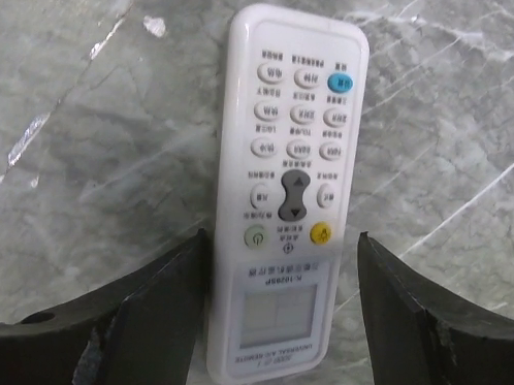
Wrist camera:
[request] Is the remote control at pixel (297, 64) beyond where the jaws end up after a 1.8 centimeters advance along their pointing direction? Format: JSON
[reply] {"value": true}
